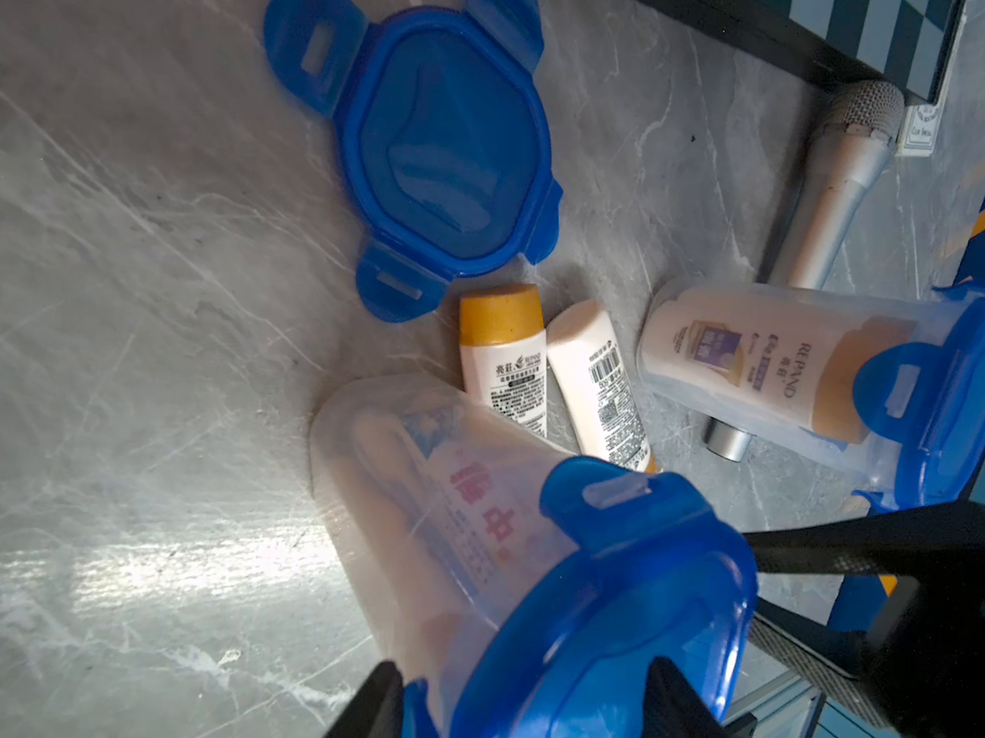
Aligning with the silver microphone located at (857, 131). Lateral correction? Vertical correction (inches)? 7.8 inches right / 3.7 inches up
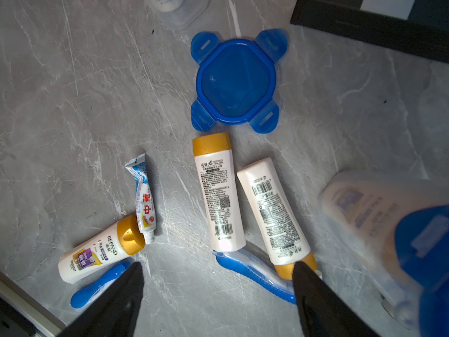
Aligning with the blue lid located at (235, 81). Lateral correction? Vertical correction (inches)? 0.7 inches right / 2.8 inches up
